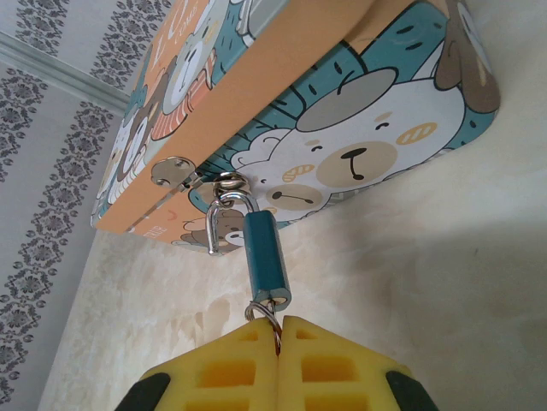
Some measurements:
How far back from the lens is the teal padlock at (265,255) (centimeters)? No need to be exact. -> 10 centimeters
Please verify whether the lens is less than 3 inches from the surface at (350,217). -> no
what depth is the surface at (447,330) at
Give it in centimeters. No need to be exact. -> 9 centimeters
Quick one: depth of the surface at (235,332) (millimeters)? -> 81 millimeters
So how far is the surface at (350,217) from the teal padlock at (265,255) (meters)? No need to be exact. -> 0.05 meters
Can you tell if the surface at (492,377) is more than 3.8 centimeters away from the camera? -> yes
